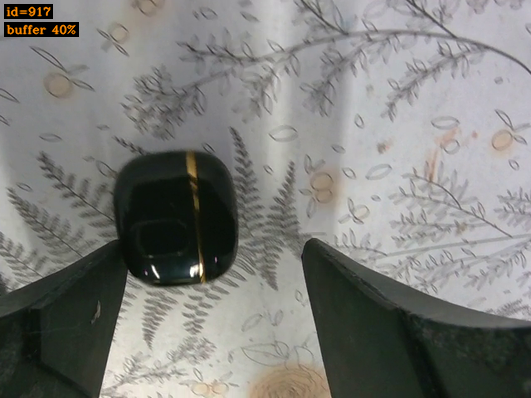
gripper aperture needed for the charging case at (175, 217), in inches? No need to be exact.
It measures about 2 in.
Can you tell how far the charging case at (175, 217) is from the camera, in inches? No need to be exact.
Approximately 5 in.
